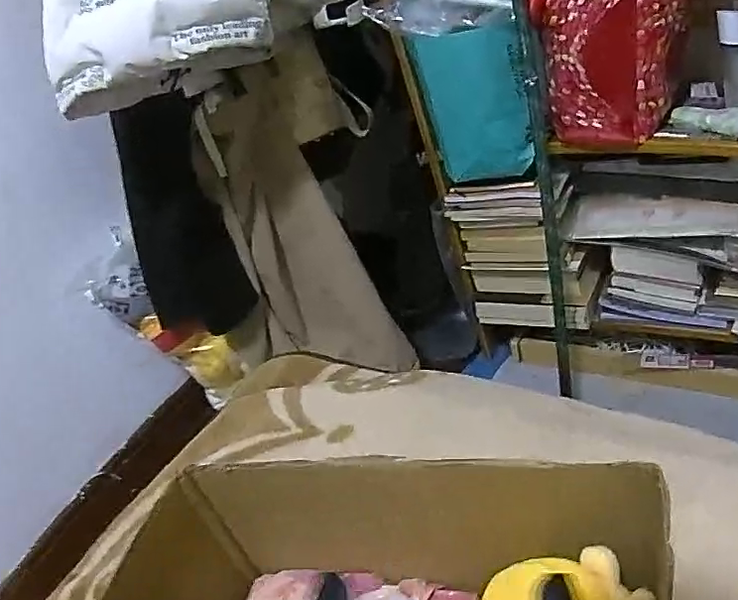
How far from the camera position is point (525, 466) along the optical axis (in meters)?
0.239

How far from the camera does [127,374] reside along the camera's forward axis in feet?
4.046

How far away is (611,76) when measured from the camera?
76.8 centimetres

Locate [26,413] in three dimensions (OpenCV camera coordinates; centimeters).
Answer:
(-68.0, 18.4, 106.0)

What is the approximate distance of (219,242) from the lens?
3.403 ft

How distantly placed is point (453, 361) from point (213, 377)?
479 millimetres

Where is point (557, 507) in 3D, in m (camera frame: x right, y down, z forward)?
(0.080, 0.087, 0.242)

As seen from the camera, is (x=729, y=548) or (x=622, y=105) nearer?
(x=729, y=548)

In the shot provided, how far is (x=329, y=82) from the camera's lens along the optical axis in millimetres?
1002

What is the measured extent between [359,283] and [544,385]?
382 millimetres

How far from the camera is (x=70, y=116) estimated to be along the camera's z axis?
0.724 meters

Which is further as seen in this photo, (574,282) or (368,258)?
(368,258)

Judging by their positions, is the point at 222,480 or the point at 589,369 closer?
the point at 222,480

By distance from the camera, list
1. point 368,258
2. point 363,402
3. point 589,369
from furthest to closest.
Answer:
point 368,258 → point 589,369 → point 363,402

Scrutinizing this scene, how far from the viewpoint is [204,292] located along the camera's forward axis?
3.450 feet

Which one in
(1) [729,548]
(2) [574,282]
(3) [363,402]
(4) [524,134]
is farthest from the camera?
(2) [574,282]

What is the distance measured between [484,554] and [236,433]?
320mm

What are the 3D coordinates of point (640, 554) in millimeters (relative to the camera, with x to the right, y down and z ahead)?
(120, 110, 234)

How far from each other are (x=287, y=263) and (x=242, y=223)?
0.115 m

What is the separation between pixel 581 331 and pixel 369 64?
623mm

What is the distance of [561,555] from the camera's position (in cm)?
25.5

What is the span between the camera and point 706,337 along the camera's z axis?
35.34 inches

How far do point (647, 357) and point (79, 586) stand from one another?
917mm
